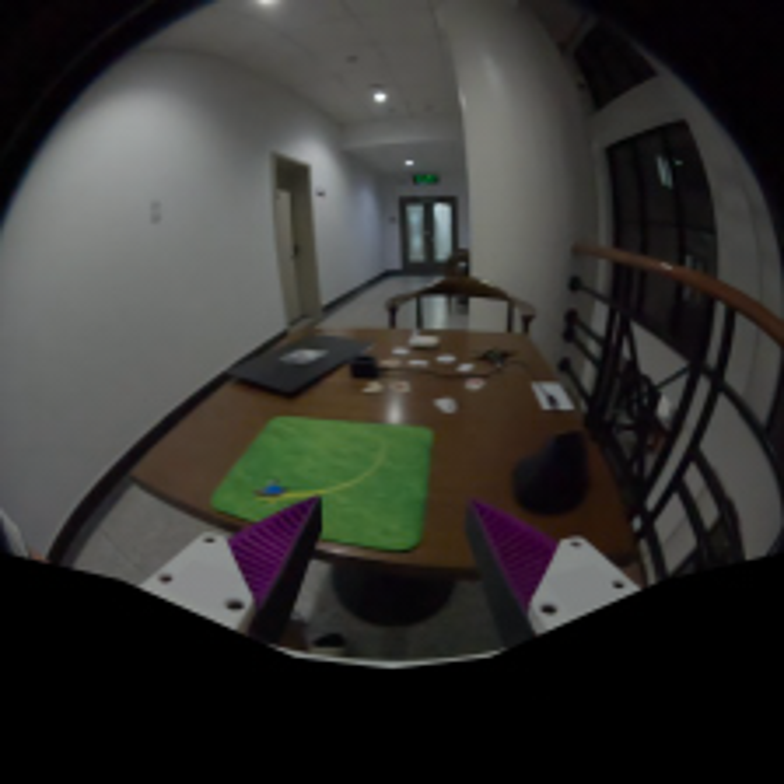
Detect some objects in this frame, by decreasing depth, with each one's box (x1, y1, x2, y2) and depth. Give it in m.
wooden chair: [385, 276, 536, 332]; 1.421 m
black laptop: [228, 336, 371, 396]; 0.658 m
black box: [350, 357, 378, 378]; 0.603 m
small white object: [532, 382, 574, 410]; 0.538 m
green mat: [210, 416, 434, 550]; 0.358 m
small white object: [528, 539, 640, 634]; 0.069 m
small white object: [140, 532, 256, 634]; 0.067 m

